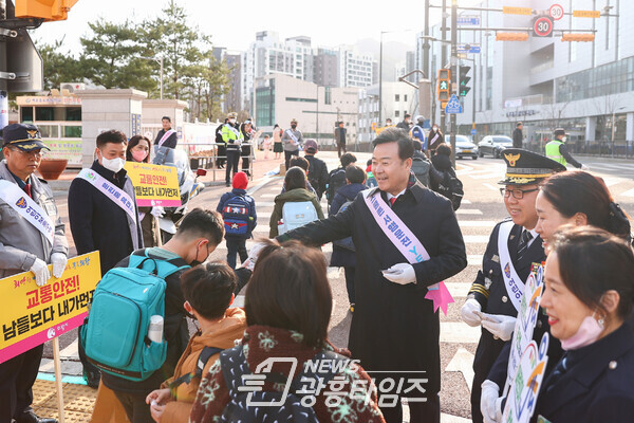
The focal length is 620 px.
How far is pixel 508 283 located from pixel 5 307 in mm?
2809

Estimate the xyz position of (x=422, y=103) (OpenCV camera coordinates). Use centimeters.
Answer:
(454, -467, 2683)

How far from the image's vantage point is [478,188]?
19.5m

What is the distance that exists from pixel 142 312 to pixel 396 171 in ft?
5.41

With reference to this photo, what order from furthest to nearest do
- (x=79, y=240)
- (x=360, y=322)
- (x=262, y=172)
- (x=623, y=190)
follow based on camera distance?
(x=262, y=172) > (x=623, y=190) > (x=79, y=240) > (x=360, y=322)

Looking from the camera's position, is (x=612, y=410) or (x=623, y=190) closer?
(x=612, y=410)

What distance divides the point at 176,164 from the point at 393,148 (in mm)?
4452

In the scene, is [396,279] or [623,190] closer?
[396,279]

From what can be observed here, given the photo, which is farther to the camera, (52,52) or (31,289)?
(52,52)

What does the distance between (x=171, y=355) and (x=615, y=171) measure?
2660cm

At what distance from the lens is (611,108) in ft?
188

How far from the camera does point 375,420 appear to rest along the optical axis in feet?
6.70

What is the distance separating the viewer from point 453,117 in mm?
24531

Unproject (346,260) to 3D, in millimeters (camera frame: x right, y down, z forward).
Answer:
(317, 536, 6777)

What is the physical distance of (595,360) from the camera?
6.05 ft

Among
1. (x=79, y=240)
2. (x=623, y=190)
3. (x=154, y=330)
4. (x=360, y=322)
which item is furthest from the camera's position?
(x=623, y=190)

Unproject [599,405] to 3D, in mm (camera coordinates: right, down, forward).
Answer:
(807, 554, 1775)

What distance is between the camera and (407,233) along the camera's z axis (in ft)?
11.9

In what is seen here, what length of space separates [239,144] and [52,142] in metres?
9.88

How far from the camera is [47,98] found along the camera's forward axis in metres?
29.1

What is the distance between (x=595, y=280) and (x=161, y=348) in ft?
6.88

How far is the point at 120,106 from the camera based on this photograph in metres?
19.3

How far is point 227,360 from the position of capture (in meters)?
2.02
